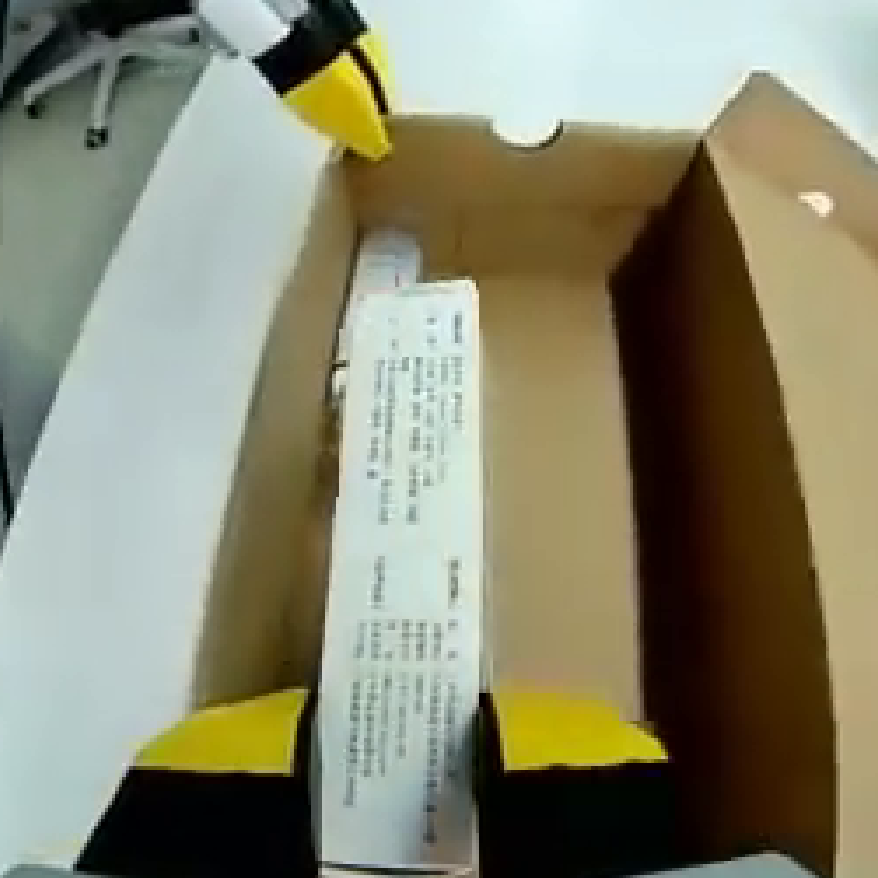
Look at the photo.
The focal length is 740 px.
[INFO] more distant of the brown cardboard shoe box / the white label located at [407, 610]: The brown cardboard shoe box.
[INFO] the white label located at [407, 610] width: 26 millimetres.
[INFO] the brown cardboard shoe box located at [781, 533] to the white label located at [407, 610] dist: 127 millimetres.
